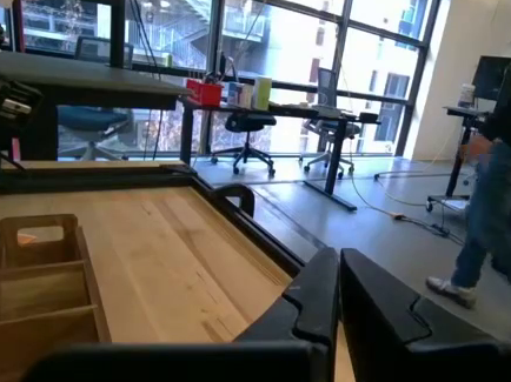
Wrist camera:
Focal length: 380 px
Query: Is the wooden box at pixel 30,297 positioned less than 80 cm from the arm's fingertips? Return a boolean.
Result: true
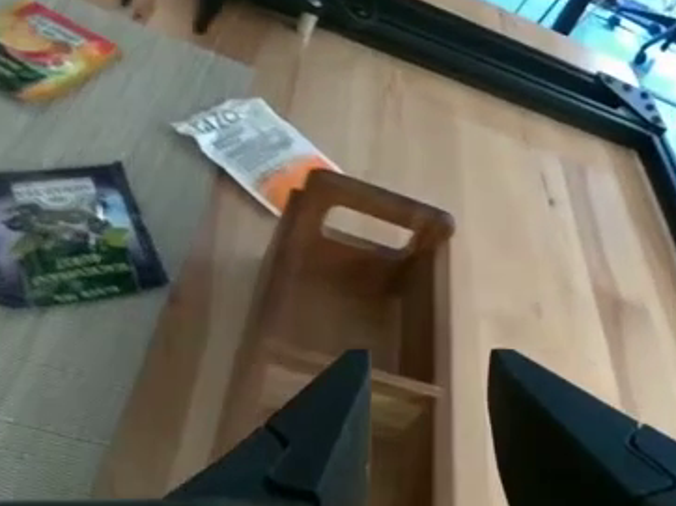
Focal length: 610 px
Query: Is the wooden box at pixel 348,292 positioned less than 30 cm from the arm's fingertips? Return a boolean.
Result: true
